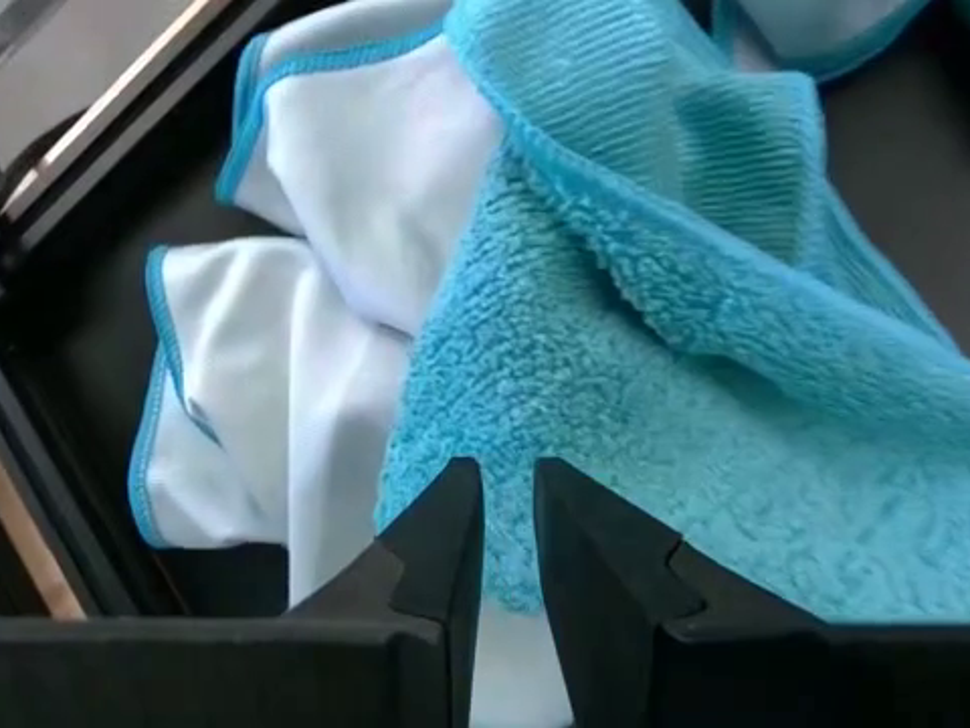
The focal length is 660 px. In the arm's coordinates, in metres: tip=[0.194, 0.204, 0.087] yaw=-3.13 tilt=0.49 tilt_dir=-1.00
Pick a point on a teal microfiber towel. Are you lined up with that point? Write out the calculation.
Teal microfiber towel: pixel (682, 340)
Where the gripper would land: (529, 473)
Error right in the picture ≈ 0.030 m
Error up in the picture ≈ 0.027 m
Picture right, in the arm's axes = (cos(yaw), sin(yaw)) = (cos(-3.13), sin(-3.13)) = (-1.000, -0.012)
Picture up, in the arm's axes = (-sin(yaw), cos(yaw)) = (0.012, -1.000)
Move = error right · picture right + error up · picture up = 0.030 · (-1.000, -0.012) + 0.027 · (0.012, -1.000) = (-0.030, -0.027) m
New position = tip + move = (0.194, 0.204) + (-0.030, -0.027) = (0.164, 0.177) m
Distance to move = √((-0.030)² + (-0.027)²) = 0.040 m
Lined up (within 0.02 m)? 0.040 ≥ 0.02, so no
